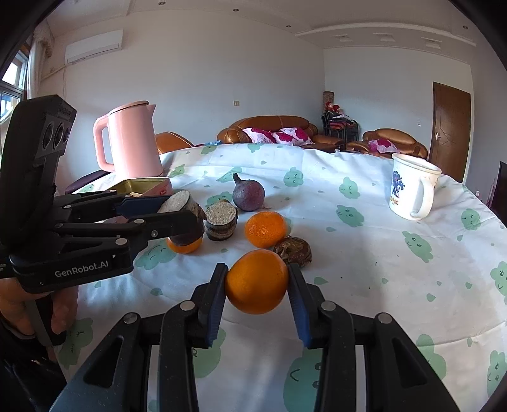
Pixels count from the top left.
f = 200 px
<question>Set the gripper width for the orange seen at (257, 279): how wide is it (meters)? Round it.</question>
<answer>~0.04 meters</answer>
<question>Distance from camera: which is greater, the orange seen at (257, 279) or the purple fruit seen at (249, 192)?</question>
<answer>the purple fruit</answer>
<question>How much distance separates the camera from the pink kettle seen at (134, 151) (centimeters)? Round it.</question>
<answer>~40 centimeters</answer>
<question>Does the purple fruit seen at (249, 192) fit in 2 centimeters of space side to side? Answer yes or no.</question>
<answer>no</answer>
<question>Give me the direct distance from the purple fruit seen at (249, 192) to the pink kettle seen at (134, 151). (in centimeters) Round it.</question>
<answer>~35 centimeters</answer>
